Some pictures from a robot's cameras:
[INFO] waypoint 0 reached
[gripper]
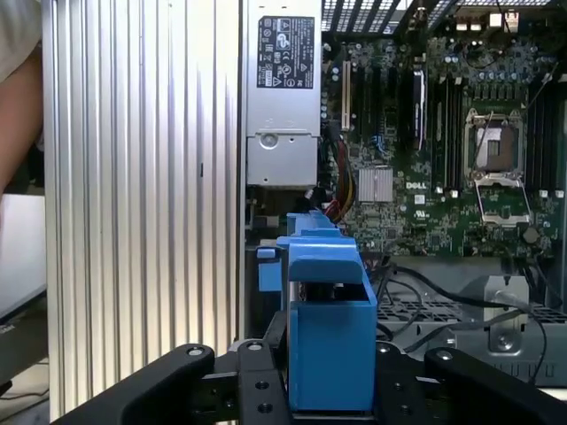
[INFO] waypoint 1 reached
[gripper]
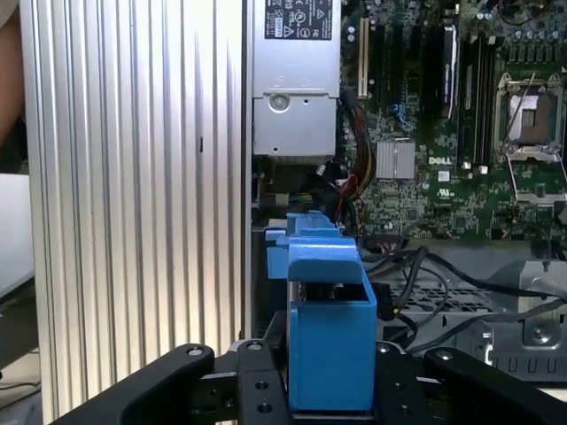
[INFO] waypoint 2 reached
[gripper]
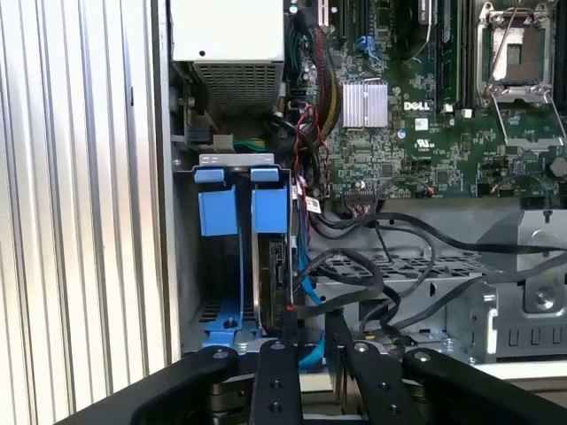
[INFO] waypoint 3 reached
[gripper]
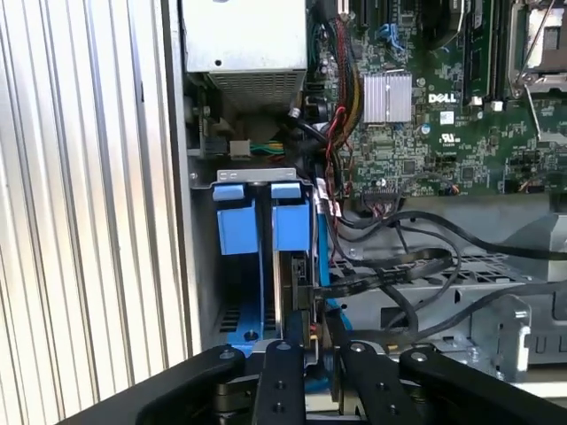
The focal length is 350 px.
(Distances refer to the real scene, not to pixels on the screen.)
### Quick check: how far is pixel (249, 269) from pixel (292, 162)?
4.6 inches

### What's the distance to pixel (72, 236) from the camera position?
13.7 inches

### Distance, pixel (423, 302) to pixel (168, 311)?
9.8 inches

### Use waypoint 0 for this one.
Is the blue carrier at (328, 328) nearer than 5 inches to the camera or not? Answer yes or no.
Yes

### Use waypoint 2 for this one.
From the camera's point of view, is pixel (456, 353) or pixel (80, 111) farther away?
Pixel (80, 111)

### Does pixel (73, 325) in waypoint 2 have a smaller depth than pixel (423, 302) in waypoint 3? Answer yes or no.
No

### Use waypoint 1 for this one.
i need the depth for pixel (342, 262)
3.8 inches

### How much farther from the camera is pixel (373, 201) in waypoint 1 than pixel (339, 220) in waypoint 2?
2.2 inches

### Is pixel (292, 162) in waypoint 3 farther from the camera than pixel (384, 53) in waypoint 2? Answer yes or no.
No

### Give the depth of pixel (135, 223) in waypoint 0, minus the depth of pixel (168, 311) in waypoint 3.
4.4 inches

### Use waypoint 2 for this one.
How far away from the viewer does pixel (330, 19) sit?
13.1 inches

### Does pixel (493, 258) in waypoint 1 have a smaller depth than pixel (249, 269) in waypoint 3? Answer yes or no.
No

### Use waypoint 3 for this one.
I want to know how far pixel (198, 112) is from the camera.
8.1 inches

